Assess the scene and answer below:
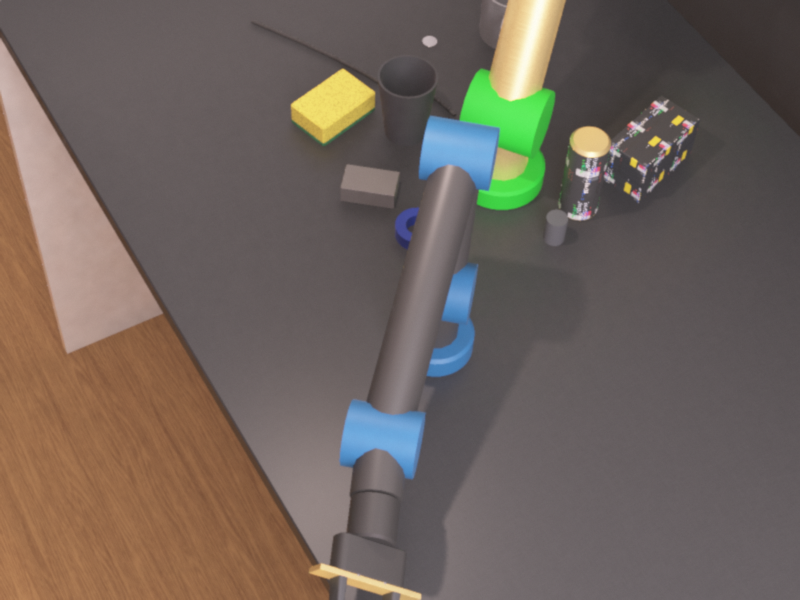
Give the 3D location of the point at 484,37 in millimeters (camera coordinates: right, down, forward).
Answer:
(124, -387, 2220)

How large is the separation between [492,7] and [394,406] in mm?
757

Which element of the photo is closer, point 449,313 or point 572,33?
point 449,313

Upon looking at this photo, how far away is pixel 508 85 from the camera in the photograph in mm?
1915

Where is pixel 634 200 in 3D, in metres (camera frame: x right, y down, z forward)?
(0.319, -0.135, 2.049)

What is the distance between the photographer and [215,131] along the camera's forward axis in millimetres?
2100

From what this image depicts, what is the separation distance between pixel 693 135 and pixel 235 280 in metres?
0.656

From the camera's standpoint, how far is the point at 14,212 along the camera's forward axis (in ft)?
10.391

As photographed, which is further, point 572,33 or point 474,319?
point 572,33

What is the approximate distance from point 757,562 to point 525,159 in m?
0.613

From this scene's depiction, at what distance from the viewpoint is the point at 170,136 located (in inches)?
82.36

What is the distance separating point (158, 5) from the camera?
88.50 inches

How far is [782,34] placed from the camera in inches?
90.36

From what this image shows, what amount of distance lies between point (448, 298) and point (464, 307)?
0.070 ft

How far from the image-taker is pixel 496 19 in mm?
2172

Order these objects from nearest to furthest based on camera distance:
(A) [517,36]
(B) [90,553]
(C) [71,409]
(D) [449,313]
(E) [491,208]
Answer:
(D) [449,313] → (A) [517,36] → (E) [491,208] → (B) [90,553] → (C) [71,409]

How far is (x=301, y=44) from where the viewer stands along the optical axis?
2.207 m
